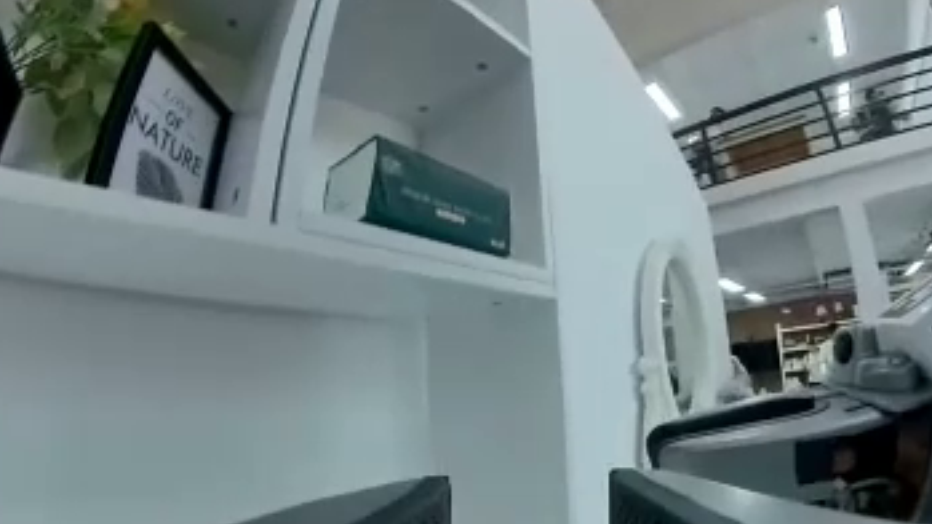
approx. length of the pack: 17 cm
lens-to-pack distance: 32 cm
